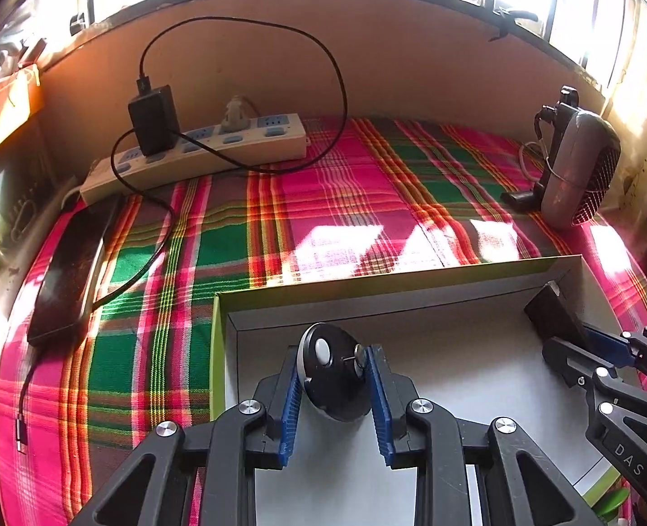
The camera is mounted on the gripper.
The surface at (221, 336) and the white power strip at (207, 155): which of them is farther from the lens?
The white power strip at (207, 155)
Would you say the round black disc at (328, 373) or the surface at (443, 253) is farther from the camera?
The surface at (443, 253)
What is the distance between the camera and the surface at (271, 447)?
6.1 centimetres
